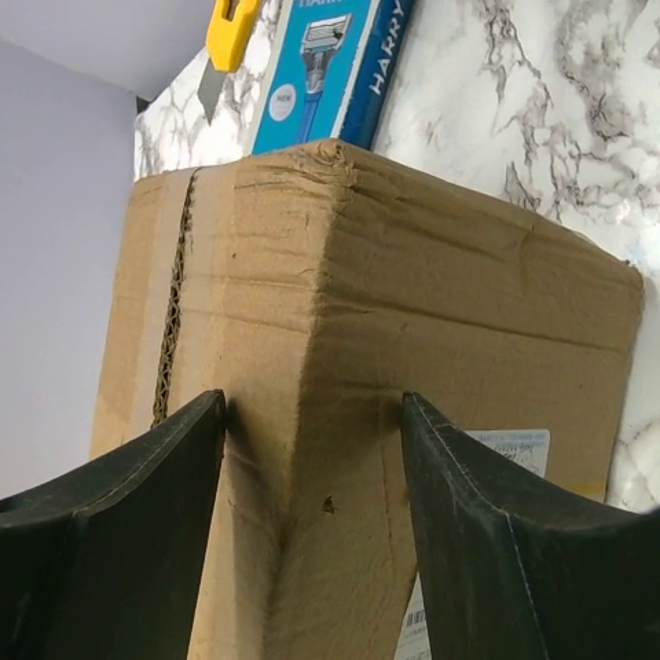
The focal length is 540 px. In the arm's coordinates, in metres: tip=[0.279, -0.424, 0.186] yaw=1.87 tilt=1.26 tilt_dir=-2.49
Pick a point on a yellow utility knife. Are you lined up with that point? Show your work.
Yellow utility knife: at (231, 24)
Going straight down, the gripper lands at: (312, 404)
Error right in the image ≈ -0.040 m
Error up in the image ≈ 0.147 m
Image right, in the arm's axes = (cos(yaw), sin(yaw)) = (cos(1.87), sin(1.87)) = (-0.295, 0.956)
Image up, in the arm's axes = (-sin(yaw), cos(yaw)) = (-0.956, -0.295)
Move = error right · image right + error up · image up = -0.040 · (-0.295, 0.956) + 0.147 · (-0.956, -0.295) = (-0.129, -0.082) m
New position = tip + move = (0.279, -0.424) + (-0.129, -0.082) = (0.150, -0.506) m
Distance to move = √((-0.129)² + (-0.082)²) = 0.153 m
Lined up (within 0.02 m)? 0.153 ≥ 0.02, so no
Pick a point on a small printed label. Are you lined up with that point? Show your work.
Small printed label: at (525, 447)
Going straight down, the gripper lands at: (312, 404)
Error right in the image ≈ 0.017 m
Error up in the image ≈ -0.012 m
Image right, in the arm's axes = (cos(yaw), sin(yaw)) = (cos(1.87), sin(1.87)) = (-0.295, 0.956)
Image up, in the arm's axes = (-sin(yaw), cos(yaw)) = (-0.956, -0.295)
Move = error right · image right + error up · image up = 0.017 · (-0.295, 0.956) + (-0.012) · (-0.956, -0.295) = (0.006, 0.020) m
New position = tip + move = (0.279, -0.424) + (0.006, 0.020) = (0.285, -0.404) m
Distance to move = √(0.006² + 0.020²) = 0.021 m
Lined up (within 0.02 m)? 0.021 ≥ 0.02, so no
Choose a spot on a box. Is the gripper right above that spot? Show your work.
Box: at (318, 281)
Going straight down, the gripper lands at: (312, 404)
Error right in the image ≈ 0.024 m
Error up in the image ≈ 0.025 m
Image right, in the arm's axes = (cos(yaw), sin(yaw)) = (cos(1.87), sin(1.87)) = (-0.295, 0.956)
Image up, in the arm's axes = (-sin(yaw), cos(yaw)) = (-0.956, -0.295)
Move = error right · image right + error up · image up = 0.024 · (-0.295, 0.956) + 0.025 · (-0.956, -0.295) = (-0.031, 0.016) m
New position = tip + move = (0.279, -0.424) + (-0.031, 0.016) = (0.248, -0.408) m
Distance to move = √((-0.031)² + 0.016²) = 0.035 m
Lined up (within 0.02 m)? 0.035 ≥ 0.02, so no
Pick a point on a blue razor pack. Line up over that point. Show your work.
Blue razor pack: at (336, 47)
Going straight down, the gripper lands at: (312, 404)
Error right in the image ≈ -0.122 m (measured in the arm's xy plane; from this camera angle, the point appears right of the landing spot)
Error up in the image ≈ 0.269 m
Image right, in the arm's axes = (cos(yaw), sin(yaw)) = (cos(1.87), sin(1.87)) = (-0.295, 0.956)
Image up, in the arm's axes = (-sin(yaw), cos(yaw)) = (-0.956, -0.295)
Move = error right · image right + error up · image up = -0.122 · (-0.295, 0.956) + 0.269 · (-0.956, -0.295) = (-0.221, -0.196) m
New position = tip + move = (0.279, -0.424) + (-0.221, -0.196) = (0.058, -0.620) m
Distance to move = √((-0.221)² + (-0.196)²) = 0.295 m
Lined up before moving (within 0.02 m)? 0.295 ≥ 0.02, so no
